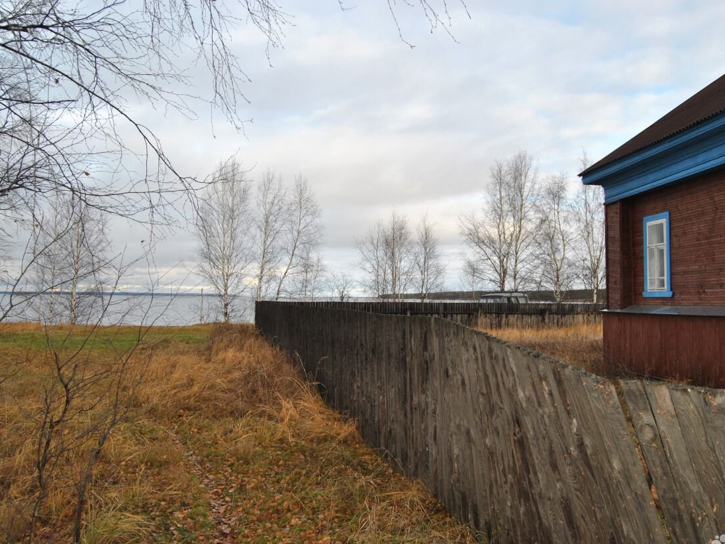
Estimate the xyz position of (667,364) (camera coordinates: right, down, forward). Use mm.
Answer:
(5569, 1695, 9064)

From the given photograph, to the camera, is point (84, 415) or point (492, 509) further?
point (84, 415)

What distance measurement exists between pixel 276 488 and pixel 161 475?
3.36 ft

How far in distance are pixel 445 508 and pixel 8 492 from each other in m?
3.07

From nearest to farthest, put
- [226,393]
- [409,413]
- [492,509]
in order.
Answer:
[492,509] → [409,413] → [226,393]

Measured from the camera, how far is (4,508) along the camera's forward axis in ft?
10.1

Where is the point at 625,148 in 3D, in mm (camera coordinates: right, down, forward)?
(5568, -2623, 10547)

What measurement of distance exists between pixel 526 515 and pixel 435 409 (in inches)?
50.3

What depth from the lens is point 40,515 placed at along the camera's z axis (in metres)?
3.24

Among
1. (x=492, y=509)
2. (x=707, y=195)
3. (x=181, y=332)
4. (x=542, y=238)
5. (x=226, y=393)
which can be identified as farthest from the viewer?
(x=542, y=238)

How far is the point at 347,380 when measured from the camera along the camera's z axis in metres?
6.40

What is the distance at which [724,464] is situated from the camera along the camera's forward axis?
1.69m

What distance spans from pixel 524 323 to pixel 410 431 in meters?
14.6

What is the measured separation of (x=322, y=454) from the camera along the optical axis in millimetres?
4991

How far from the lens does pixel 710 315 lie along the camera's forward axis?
8.10 meters

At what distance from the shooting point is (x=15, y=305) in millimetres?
2773

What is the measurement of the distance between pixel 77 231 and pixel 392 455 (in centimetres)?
348

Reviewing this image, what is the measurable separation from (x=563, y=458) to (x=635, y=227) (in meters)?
9.66

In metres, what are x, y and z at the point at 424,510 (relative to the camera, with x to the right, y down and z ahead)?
(0.46, 1.78, 3.67)

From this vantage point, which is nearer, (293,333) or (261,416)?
(261,416)

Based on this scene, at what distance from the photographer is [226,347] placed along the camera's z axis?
37.1 ft

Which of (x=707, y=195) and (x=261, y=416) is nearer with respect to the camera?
(x=261, y=416)

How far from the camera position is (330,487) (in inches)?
162
